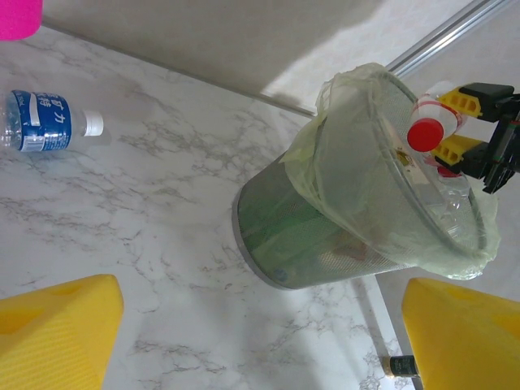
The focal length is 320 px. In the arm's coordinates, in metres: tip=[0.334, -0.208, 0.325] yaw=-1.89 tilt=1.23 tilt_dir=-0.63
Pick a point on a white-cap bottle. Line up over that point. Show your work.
White-cap bottle: at (38, 121)
Where the gripper would land: (46, 366)
Offset right in the image: about -0.092 m
Offset up in the image: about 0.213 m
Image right, in the arm's axes = (cos(yaw), sin(yaw)) = (cos(-1.89), sin(-1.89)) = (-0.314, -0.949)
Image up, in the arm's axes = (-sin(yaw), cos(yaw)) = (0.949, -0.314)
Move = offset right * image right + offset up * image up = -0.092 * (-0.314, -0.949) + 0.213 * (0.949, -0.314) = (0.231, 0.020) m
Goal = tip + move = (0.334, -0.208) + (0.231, 0.020) = (0.565, -0.188) m
Distance to move = sqrt(0.231^2 + 0.020^2) = 0.232 m
Lined up before the move (within 0.02 m)? 0.232 >= 0.02, so no
